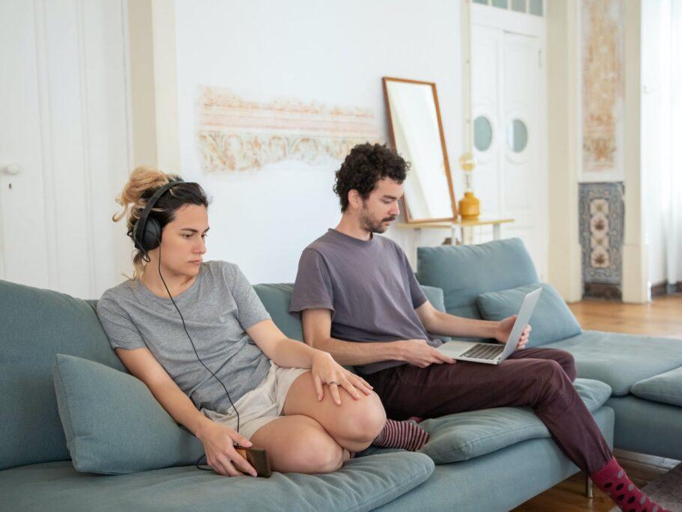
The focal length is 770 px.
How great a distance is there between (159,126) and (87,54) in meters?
0.50

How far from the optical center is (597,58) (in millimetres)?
6835

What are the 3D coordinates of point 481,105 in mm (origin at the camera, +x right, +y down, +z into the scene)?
(1162, -1248, 6330)

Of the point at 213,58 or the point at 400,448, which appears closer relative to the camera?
the point at 400,448

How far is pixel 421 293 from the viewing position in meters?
2.75

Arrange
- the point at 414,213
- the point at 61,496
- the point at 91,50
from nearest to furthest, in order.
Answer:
the point at 61,496, the point at 91,50, the point at 414,213

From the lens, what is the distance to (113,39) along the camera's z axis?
3964mm

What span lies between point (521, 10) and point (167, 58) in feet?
12.5

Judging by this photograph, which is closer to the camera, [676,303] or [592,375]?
[592,375]

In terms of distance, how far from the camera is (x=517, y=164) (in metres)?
6.77

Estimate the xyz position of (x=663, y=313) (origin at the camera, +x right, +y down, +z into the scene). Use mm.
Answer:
(2614, 463, 6176)

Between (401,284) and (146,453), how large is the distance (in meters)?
1.15

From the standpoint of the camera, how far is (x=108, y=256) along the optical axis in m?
3.98

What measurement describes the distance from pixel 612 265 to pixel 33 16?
5226 millimetres

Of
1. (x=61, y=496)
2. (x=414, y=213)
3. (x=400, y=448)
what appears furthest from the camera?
(x=414, y=213)

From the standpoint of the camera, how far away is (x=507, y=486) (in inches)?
81.9

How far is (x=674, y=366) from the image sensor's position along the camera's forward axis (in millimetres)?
2948

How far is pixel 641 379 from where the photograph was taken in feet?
8.92

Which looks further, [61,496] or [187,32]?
[187,32]

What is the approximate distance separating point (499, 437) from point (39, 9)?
9.87 feet

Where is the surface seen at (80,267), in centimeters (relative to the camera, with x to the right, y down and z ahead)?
(-132, 6, 388)

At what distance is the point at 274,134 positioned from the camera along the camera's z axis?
14.8ft

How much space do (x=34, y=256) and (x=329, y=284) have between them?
1971 mm
